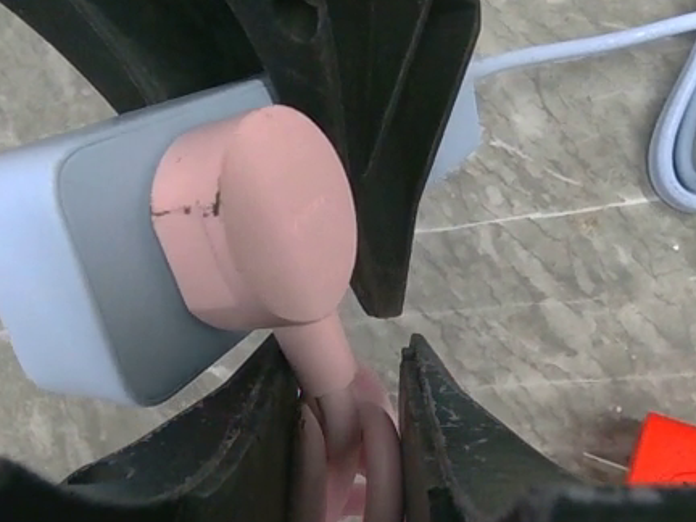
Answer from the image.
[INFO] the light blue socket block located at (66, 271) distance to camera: 10.2 cm.
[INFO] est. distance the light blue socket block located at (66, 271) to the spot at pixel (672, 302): 26.6 cm.
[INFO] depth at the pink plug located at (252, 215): 10.7 cm.
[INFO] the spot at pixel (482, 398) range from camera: 30.2 cm.
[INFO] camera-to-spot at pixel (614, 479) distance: 28.4 cm.
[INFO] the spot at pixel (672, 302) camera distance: 29.5 cm.
